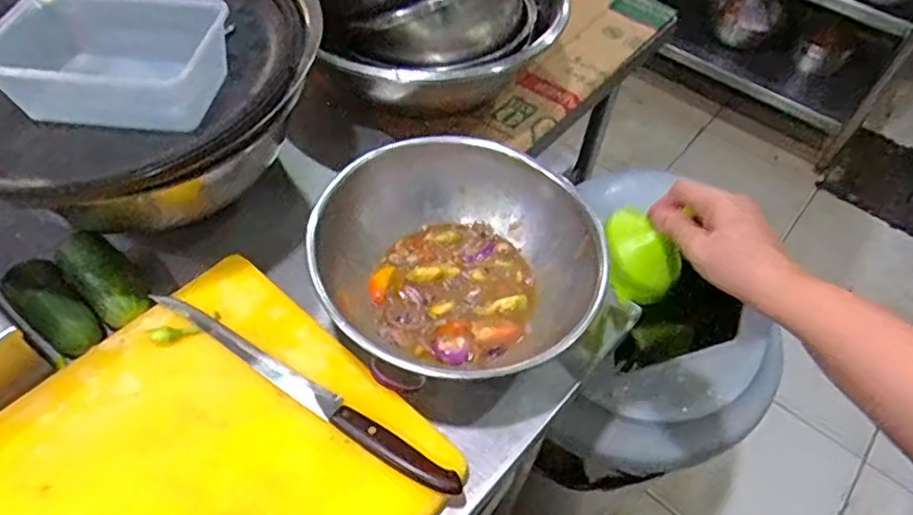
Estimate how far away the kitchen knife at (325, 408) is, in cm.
52.0
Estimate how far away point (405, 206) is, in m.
0.529
